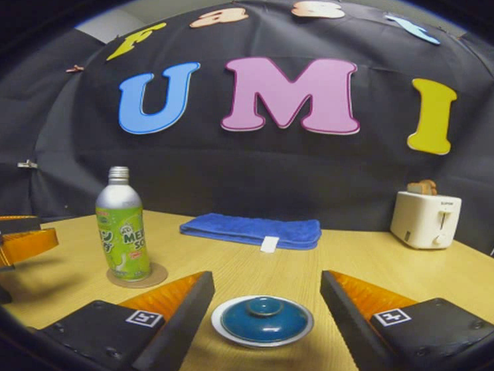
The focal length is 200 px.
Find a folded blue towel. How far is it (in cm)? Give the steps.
Position in the image: (251, 228)
Edge pixels: (180, 228), (320, 236)
Span in pixels = √((320 - 180)² + (236 - 228)²) = 140 px
Real span ≈ 34.1 cm
Distance = focal length · real span / span in pixels = 200 · 34.1 / 140 = 48.7 cm
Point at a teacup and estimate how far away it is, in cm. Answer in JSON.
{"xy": [262, 320], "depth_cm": 12.5}
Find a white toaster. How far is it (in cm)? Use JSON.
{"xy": [425, 219], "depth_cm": 35.1}
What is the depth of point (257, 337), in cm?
11.3
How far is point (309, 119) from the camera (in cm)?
45.1
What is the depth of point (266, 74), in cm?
40.4
